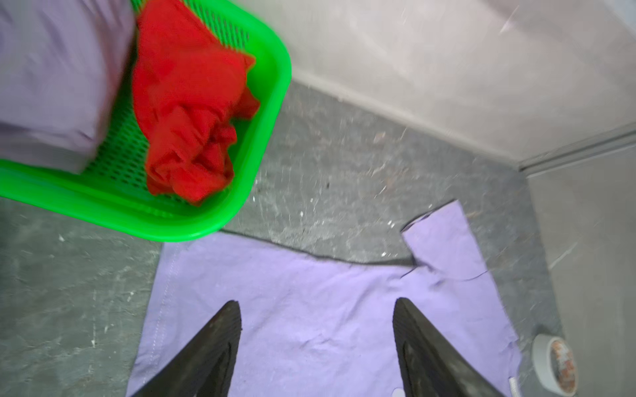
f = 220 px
Laterally, the crumpled red tee at column 185, row 113 lies away from the gripper tips by 121 mm to the left.
In the gripper's frame, the crumpled red tee at column 185, row 113 sits relative to its pointing line, up or down, at 55 mm up.
Moving straight along its axis, the tool tip reaches the level of the crumpled red tee at column 185, row 113 after 156 mm.
